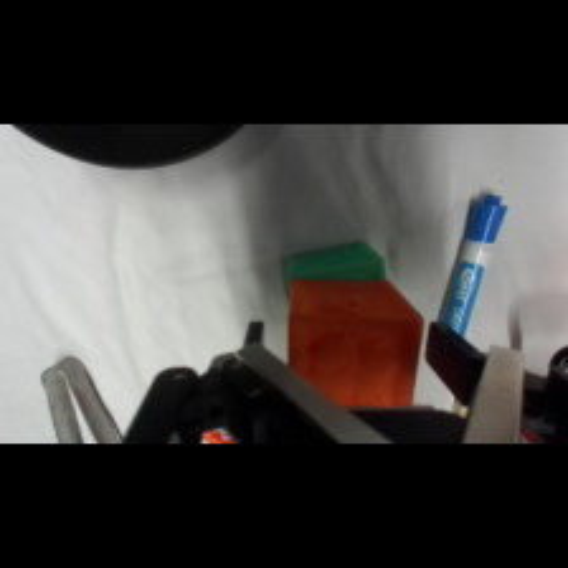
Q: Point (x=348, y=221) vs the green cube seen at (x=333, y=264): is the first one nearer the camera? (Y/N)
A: N
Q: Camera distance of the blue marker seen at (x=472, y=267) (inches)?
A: approximately 8.1 inches
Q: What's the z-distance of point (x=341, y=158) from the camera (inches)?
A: approximately 7.9 inches
